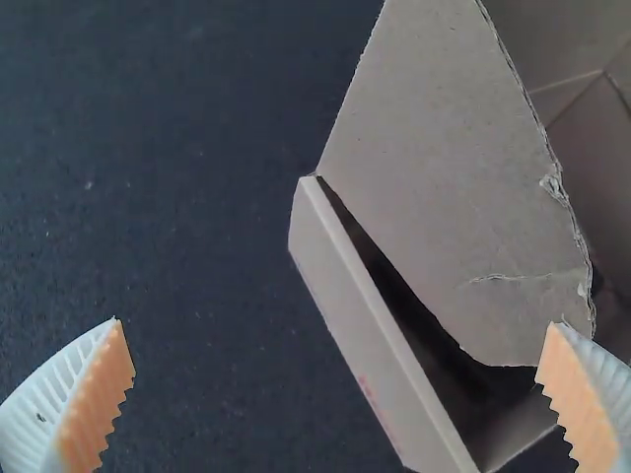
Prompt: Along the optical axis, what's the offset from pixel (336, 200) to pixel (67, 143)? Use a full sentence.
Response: The additional distance from the camera to pixel (67, 143), beyond pixel (336, 200), is 3.1 inches.

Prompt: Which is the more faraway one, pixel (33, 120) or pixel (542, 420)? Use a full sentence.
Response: Ranking pixel (33, 120) and pixel (542, 420) by depth, the farther comes out as pixel (33, 120).

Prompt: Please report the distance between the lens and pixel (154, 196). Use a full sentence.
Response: Pixel (154, 196) sits 10.9 inches from the camera.

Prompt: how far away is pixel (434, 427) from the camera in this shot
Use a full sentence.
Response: The distance from the camera to pixel (434, 427) is 6.9 inches.

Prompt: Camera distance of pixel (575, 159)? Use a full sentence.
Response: Pixel (575, 159) sits 11.1 inches from the camera.

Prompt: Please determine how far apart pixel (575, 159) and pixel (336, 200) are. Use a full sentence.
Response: Pixel (575, 159) and pixel (336, 200) are 6.5 inches apart.

